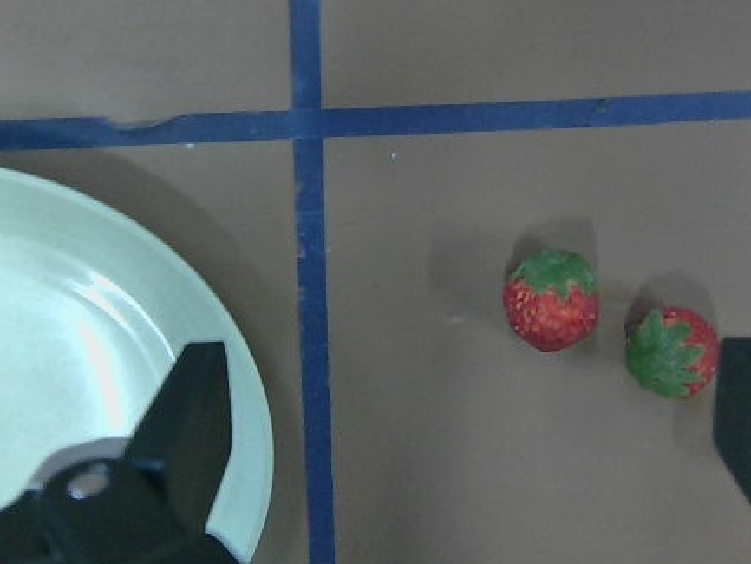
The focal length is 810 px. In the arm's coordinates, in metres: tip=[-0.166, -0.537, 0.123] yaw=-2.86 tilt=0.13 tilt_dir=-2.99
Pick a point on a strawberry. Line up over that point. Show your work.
Strawberry: pixel (550, 299)
Where the gripper would land: (408, 201)
Offset right in the picture ≈ 0.043 m
Offset up in the picture ≈ -0.028 m
Picture right, in the arm's axes = (cos(yaw), sin(yaw)) = (cos(-2.86), sin(-2.86)) = (-0.961, -0.278)
Picture up, in the arm's axes = (-sin(yaw), cos(yaw)) = (0.278, -0.961)
Move = offset right × picture right + offset up × picture up = 0.043 × (-0.961, -0.278) + (-0.028) × (0.278, -0.961) = (-0.049, 0.015) m
New position = tip + move = (-0.166, -0.537) + (-0.049, 0.015) = (-0.215, -0.522) m
Length of the move = √((-0.049)² + 0.015²) = 0.051 m
Already lined up (within 0.02 m)? 0.051 ≥ 0.02, so no
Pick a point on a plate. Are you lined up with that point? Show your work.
Plate: pixel (19, 320)
Where the gripper would land: (408, 201)
Offset right in the picture ≈ -0.129 m
Offset up in the picture ≈ -0.031 m
Picture right, in the arm's axes = (cos(yaw), sin(yaw)) = (cos(-2.86), sin(-2.86)) = (-0.961, -0.278)
Picture up, in the arm's axes = (-sin(yaw), cos(yaw)) = (0.278, -0.961)
Move = offset right × picture right + offset up × picture up = -0.129 × (-0.961, -0.278) + (-0.031) × (0.278, -0.961) = (0.115, 0.066) m
New position = tip + move = (-0.166, -0.537) + (0.115, 0.066) = (-0.051, -0.471) m
Length of the move = √(0.115² + 0.066²) = 0.133 m
Lined up (within 0.02 m)? 0.133 ≥ 0.02, so no
